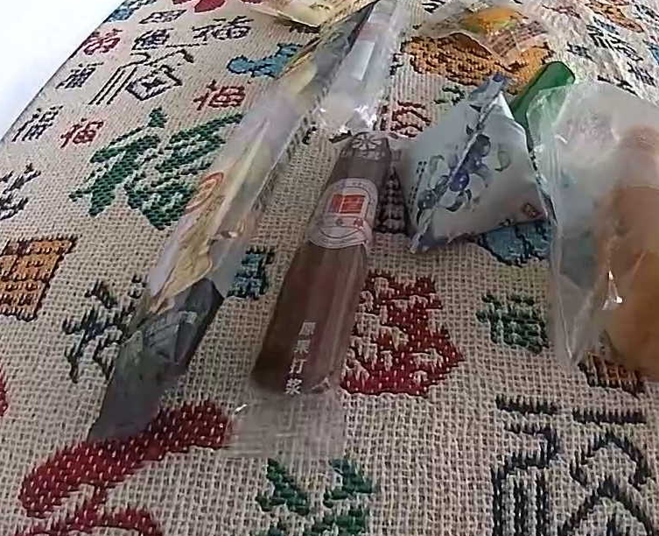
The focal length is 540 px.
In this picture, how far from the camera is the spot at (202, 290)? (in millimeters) ~118mm
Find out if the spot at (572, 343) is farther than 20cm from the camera Nope
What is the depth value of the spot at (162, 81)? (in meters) ~0.237m
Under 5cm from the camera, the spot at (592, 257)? Nope
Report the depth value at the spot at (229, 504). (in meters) ~0.114m
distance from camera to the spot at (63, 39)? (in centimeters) ~25.1cm
